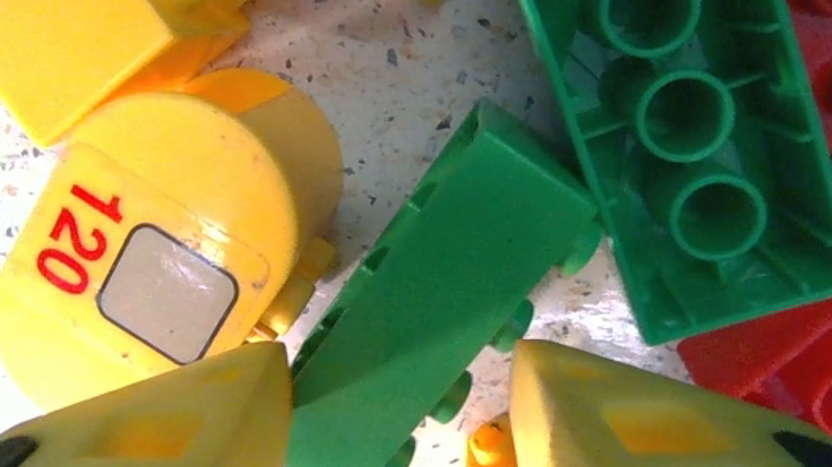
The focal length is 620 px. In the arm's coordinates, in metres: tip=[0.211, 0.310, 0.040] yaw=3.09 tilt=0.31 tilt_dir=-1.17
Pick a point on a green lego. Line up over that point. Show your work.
Green lego: pixel (428, 344)
Going straight down, the gripper lands at: (399, 373)
Error right in the picture ≈ 0.005 m
Error up in the picture ≈ 0.006 m
Picture right, in the arm's axes = (cos(yaw), sin(yaw)) = (cos(3.09), sin(3.09)) = (-0.999, 0.052)
Picture up, in the arm's axes = (-sin(yaw), cos(yaw)) = (-0.052, -0.999)
Move = error right × picture right + error up × picture up = 0.005 × (-0.999, 0.052) + 0.006 × (-0.052, -0.999) = (-0.005, -0.006) m
Target = tip + move = (0.211, 0.310) + (-0.005, -0.006) = (0.206, 0.304) m
Length of the move = √((-0.005)² + (-0.006)²) = 0.008 m
Lined up before the move (within 0.02 m)? 0.008 < 0.02, so yes
